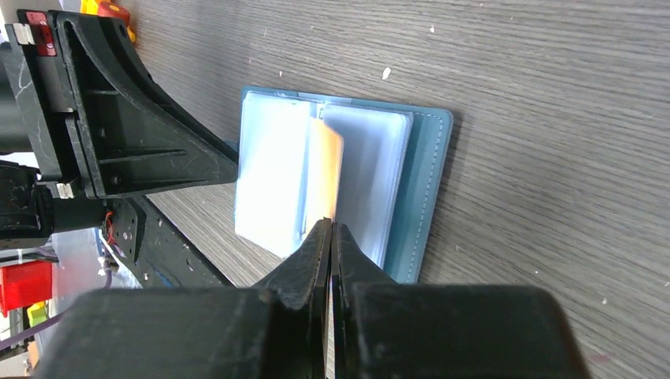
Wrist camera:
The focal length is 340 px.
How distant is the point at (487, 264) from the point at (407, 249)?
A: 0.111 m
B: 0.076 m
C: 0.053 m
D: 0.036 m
D: 0.036 m
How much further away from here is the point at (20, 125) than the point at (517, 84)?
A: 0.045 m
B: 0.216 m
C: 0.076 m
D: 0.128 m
A: 0.045 m
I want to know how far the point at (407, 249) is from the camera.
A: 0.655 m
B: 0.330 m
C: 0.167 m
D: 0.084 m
C: 0.167 m
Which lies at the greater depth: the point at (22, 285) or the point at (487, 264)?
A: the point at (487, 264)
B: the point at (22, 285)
B: the point at (22, 285)
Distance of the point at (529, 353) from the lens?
0.030 m.
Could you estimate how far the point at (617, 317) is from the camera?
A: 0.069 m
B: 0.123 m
B: 0.123 m
